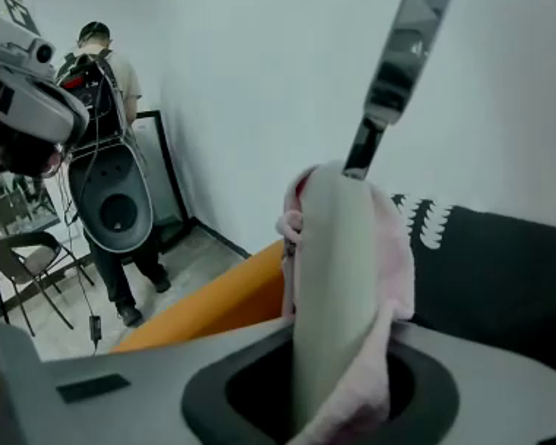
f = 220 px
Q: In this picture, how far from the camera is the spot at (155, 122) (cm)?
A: The depth is 150.1 centimetres.
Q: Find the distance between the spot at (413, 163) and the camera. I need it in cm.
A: Roughly 40.4 centimetres.
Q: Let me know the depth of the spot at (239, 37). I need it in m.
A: It's roughly 0.639 metres from the lens.
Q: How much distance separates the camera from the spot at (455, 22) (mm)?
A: About 213 millimetres from the camera.
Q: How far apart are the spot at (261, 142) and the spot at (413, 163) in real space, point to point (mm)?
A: Just about 532 millimetres.
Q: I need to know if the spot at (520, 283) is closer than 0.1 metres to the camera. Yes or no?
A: No.
